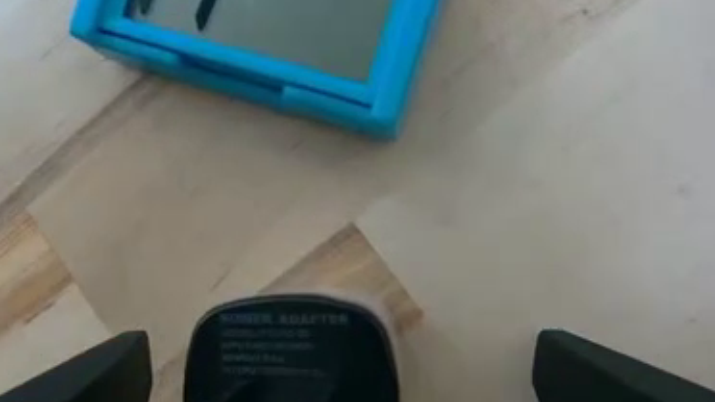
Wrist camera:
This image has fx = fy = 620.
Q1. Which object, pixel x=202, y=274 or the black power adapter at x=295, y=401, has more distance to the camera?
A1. pixel x=202, y=274

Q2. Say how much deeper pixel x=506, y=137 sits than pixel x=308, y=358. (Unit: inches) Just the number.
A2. 1.3

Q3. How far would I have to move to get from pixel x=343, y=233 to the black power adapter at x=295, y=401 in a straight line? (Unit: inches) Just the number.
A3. 1.6

